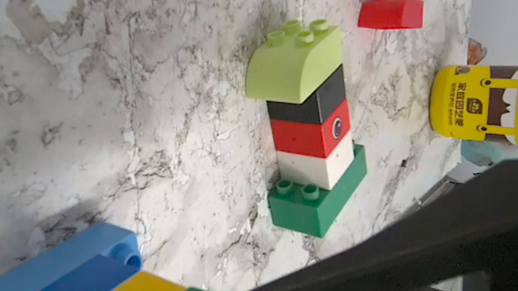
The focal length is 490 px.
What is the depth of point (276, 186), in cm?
27.7
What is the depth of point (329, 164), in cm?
26.4
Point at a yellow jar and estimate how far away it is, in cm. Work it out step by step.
Location: (517, 103)
Edges: (502, 137), (503, 66)
Span in the image = sqrt((503 - 502)^2 + (137 - 66)^2) = 71 px
Real span ≈ 6.5 cm
Depth = focal length * real span / span in the image = 490 * 6.5 / 71 = 44.9 cm
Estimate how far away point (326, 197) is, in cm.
26.8
